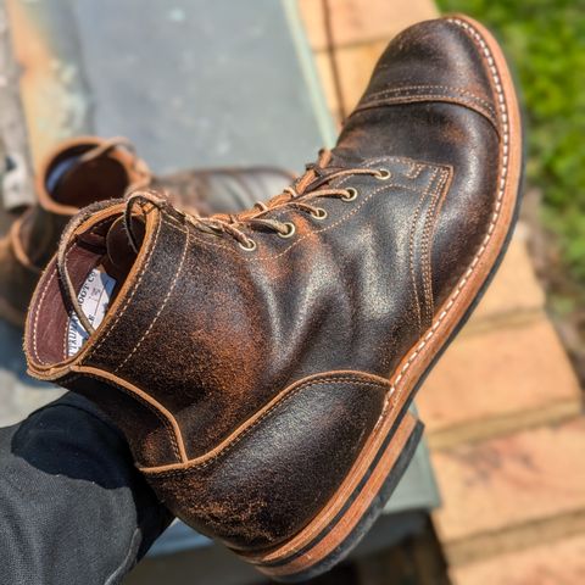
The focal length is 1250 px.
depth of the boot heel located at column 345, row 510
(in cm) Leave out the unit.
58.2

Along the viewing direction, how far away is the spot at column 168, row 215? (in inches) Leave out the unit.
20.2

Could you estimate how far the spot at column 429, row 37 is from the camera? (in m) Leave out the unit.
0.671

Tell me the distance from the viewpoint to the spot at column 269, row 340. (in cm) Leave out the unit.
53.5

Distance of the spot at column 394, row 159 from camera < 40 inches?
Yes

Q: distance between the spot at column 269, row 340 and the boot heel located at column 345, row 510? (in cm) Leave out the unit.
10.0

